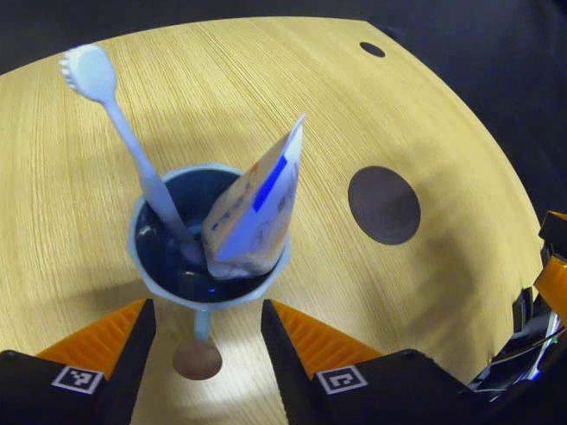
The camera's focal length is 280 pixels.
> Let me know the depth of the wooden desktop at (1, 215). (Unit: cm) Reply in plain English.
Relative to the camera, the wooden desktop at (1, 215) sits at a depth of 14.7 cm.
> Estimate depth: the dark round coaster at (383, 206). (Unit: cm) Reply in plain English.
Looking through the camera, the dark round coaster at (383, 206) is about 28.3 cm away.
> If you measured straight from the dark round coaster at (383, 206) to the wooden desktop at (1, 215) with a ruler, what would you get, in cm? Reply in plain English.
The distance of the dark round coaster at (383, 206) from the wooden desktop at (1, 215) is about 38.2 cm.
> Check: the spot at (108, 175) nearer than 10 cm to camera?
no
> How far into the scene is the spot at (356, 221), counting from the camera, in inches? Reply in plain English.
In camera coordinates, the spot at (356, 221) has a depth of 10.5 in.
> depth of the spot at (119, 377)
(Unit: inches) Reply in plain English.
In this image, the depth of the spot at (119, 377) is roughly 2.8 in.
